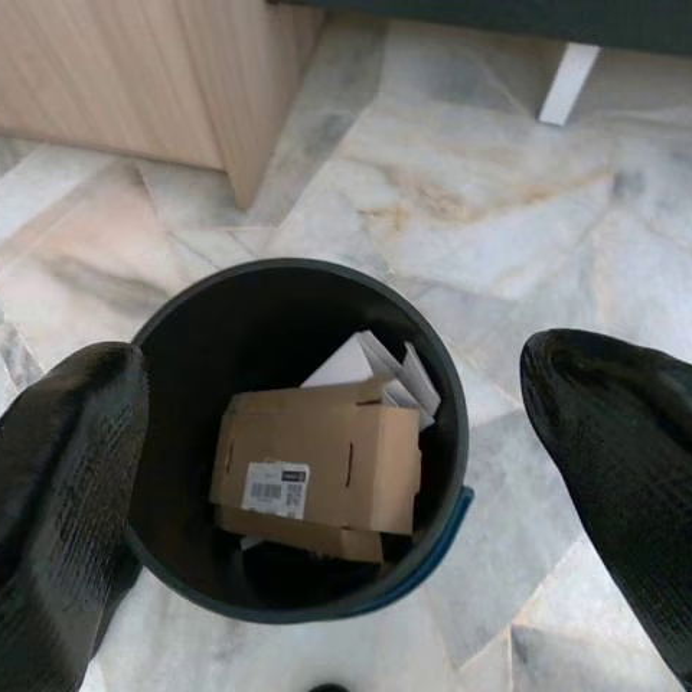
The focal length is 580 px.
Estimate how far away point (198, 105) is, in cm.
67.2
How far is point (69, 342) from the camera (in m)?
0.828
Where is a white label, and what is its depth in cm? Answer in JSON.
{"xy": [276, 483], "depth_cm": 57.6}
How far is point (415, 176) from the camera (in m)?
0.846
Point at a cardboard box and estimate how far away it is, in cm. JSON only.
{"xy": [317, 467], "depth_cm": 53.3}
